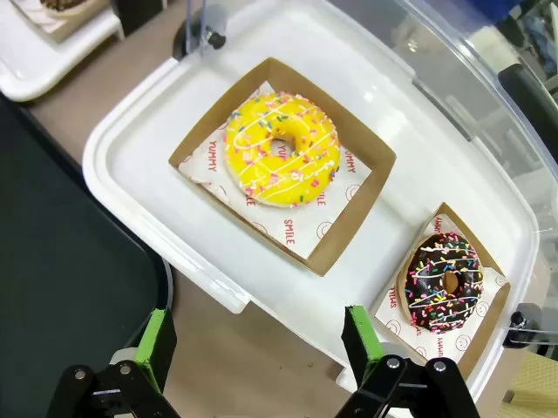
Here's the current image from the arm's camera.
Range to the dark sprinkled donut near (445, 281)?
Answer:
25 centimetres
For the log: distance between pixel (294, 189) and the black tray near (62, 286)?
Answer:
21 centimetres
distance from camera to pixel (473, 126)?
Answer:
31 centimetres
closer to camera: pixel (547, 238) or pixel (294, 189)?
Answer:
pixel (294, 189)
